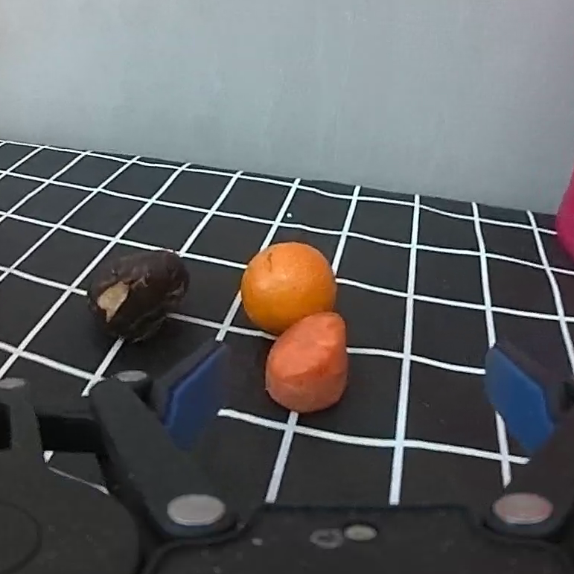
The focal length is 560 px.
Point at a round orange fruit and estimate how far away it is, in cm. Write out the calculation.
Position in the image: (286, 286)
Endpoints: (243, 305), (330, 265)
Apparent size = sqrt((330 - 243)^2 + (305 - 265)^2) = 96 px
Physical size: about 3.8 cm
Depth = focal length * physical size / apparent size = 560 * 3.8 / 96 = 22.2 cm
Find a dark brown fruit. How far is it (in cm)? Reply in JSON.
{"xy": [133, 292], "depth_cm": 19.5}
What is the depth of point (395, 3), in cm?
34.5
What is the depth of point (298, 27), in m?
0.356
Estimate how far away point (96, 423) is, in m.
0.077
